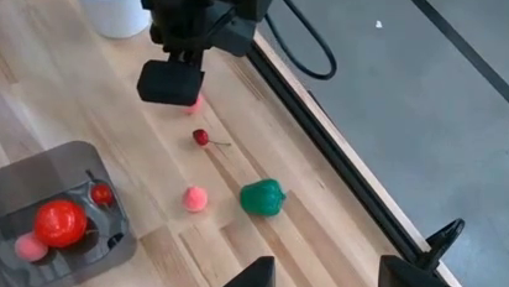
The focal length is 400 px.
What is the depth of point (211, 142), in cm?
57.2
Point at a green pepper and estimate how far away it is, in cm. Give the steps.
Location: (263, 197)
Edges: (240, 197), (284, 197)
Size in the image = 284 - 240 = 44 px
True size ≈ 5.9 cm
Distance from the camera = focal length * true size / size in the image = 400 * 5.9 / 44 = 53.6 cm
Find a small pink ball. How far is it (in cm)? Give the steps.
Location: (30, 248)
Edges: (19, 238), (40, 259)
Size in the image = sqrt((40 - 19)^2 + (259 - 238)^2) = 30 px
True size ≈ 3.3 cm
Distance from the camera = focal length * true size / size in the image = 400 * 3.3 / 30 = 44.0 cm
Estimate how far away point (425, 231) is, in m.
1.52
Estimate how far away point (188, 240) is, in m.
0.52
